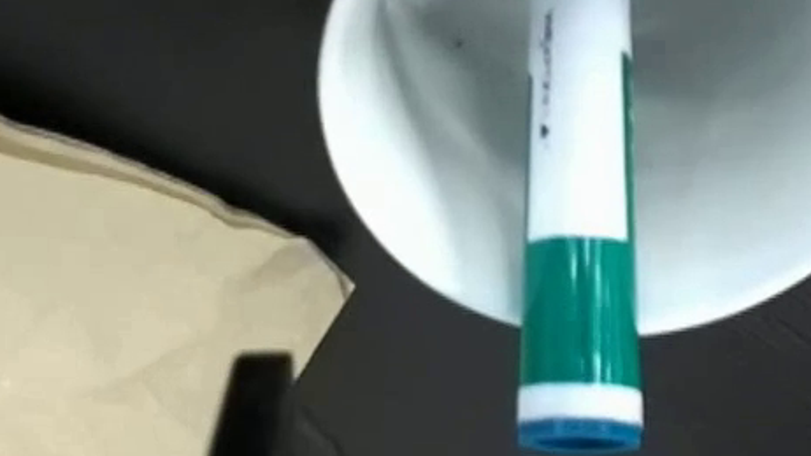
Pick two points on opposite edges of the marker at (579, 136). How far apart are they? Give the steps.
True size ≈ 1.6 cm
Opposite edges: (531, 136), (634, 136)
Apparent size = 634 - 531 = 103 px
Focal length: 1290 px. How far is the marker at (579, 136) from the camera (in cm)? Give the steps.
Depth = focal length · true size / apparent size = 1290 · 1.6 / 103 = 20.0 cm
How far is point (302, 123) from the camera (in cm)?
30.2
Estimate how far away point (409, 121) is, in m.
0.218
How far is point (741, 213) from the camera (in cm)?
22.7
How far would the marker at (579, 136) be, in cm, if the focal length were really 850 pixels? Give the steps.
Depth = focal length · true size / apparent size = 850 · 1.6 / 103 = 13.2 cm
